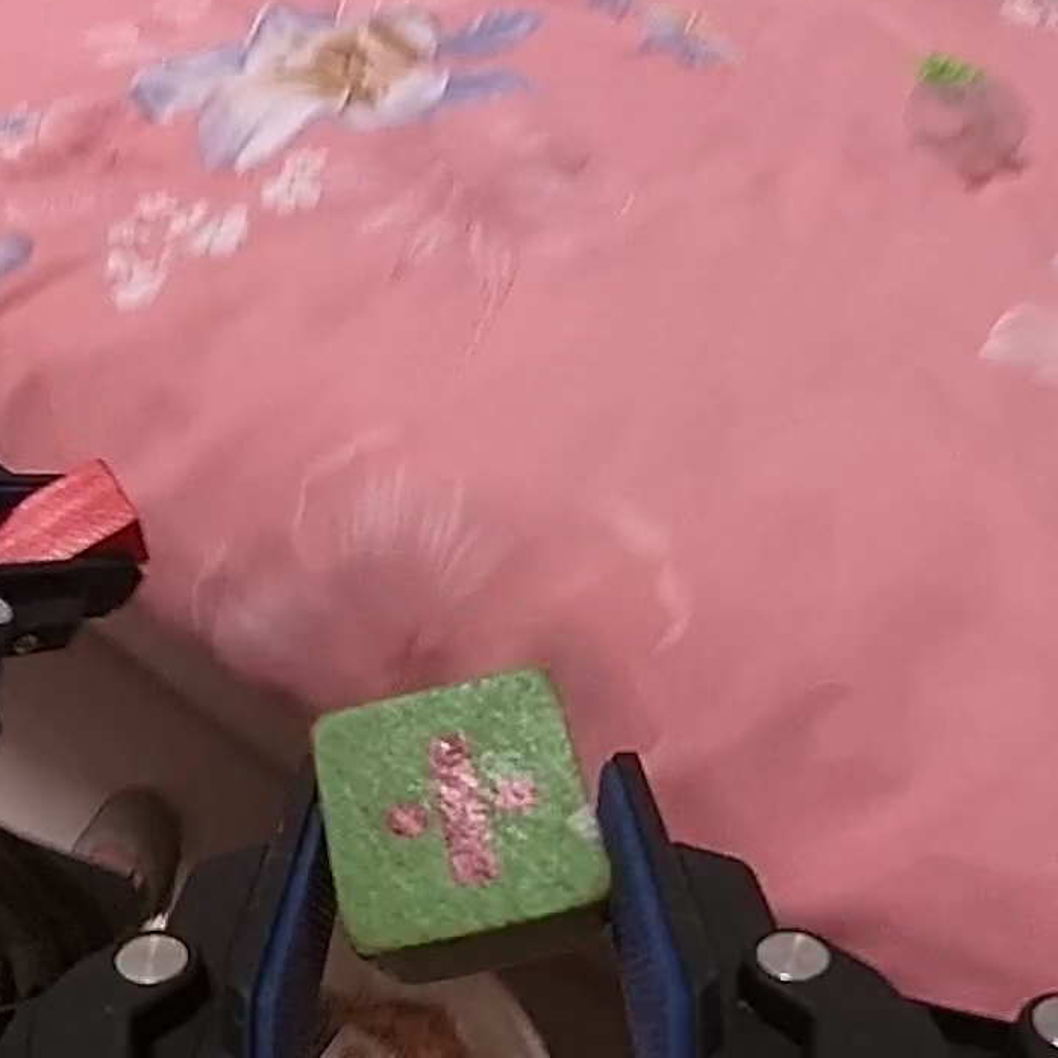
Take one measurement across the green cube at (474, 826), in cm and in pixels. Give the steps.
True span ~ 2.9 cm
Endpoints: (331, 859), (588, 801)
Span in the image = sqrt((588 - 331)**2 + (859 - 801)**2) = 263 px
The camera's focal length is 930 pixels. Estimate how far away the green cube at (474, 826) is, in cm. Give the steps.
Distance = focal length * true span / span in the image = 930 * 2.9 / 263 = 10.3 cm
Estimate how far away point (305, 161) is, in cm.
39.9
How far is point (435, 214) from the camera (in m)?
0.38
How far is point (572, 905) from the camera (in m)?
0.09
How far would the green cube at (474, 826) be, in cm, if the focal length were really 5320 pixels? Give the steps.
Distance = focal length * true span / span in the image = 5320 * 2.9 / 263 = 58.7 cm
